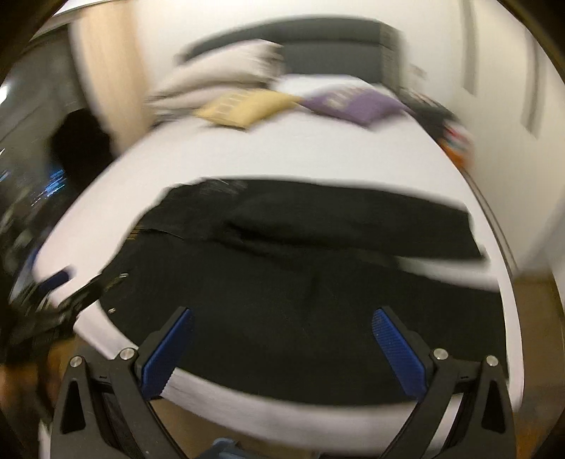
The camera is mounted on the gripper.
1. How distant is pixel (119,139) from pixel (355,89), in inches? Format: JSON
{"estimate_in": 94}
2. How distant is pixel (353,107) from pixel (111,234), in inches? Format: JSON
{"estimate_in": 46}
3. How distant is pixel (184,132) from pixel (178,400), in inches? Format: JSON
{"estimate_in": 56}
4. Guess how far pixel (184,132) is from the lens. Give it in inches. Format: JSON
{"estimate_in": 46}
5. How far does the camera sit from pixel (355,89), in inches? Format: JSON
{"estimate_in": 37}
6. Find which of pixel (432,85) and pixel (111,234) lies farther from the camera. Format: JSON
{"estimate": "pixel (432,85)"}
